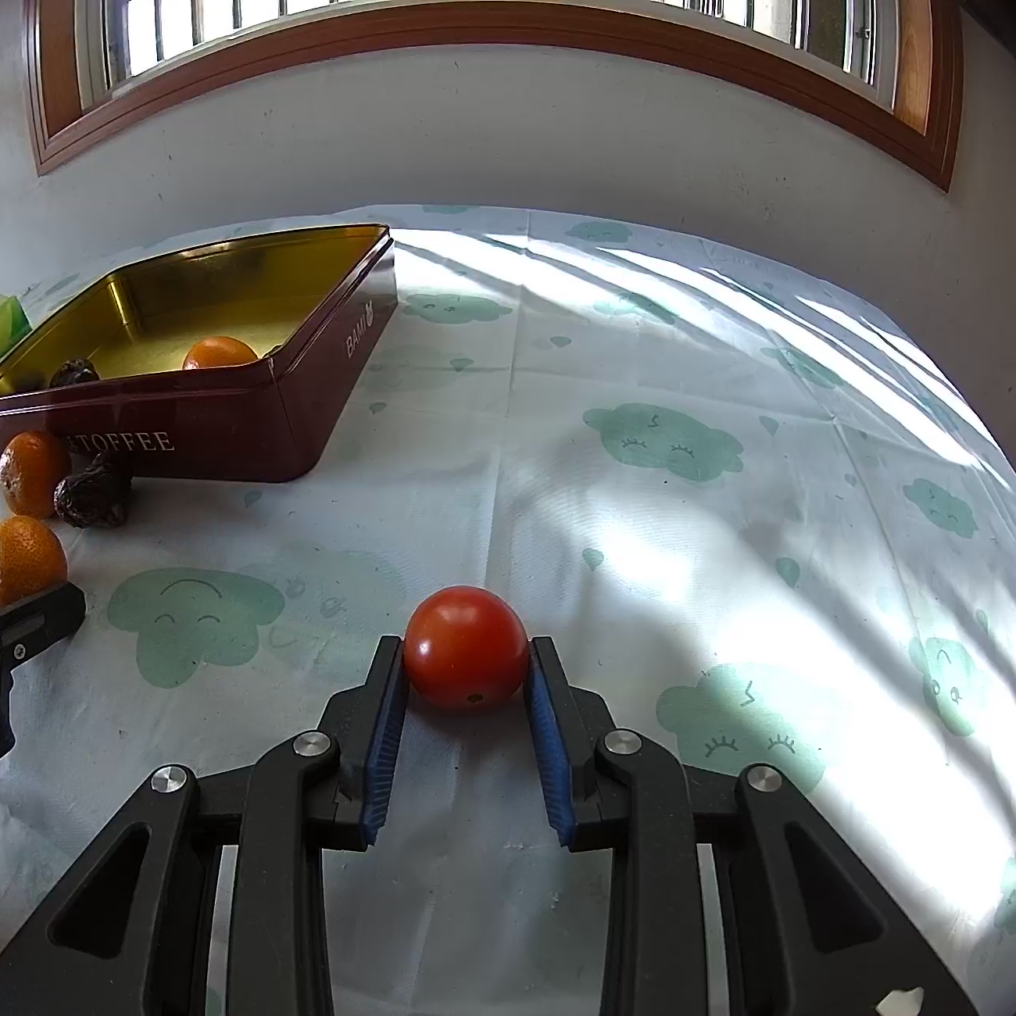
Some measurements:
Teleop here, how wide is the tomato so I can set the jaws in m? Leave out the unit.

0.029

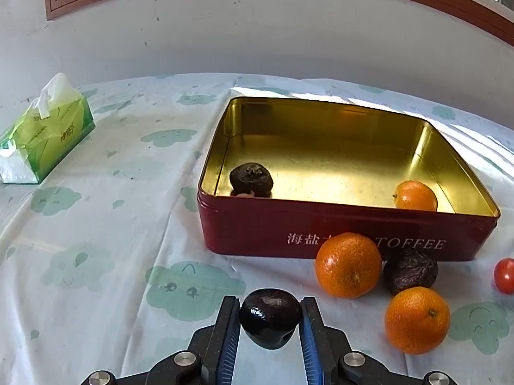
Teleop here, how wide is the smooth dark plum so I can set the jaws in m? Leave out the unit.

0.023

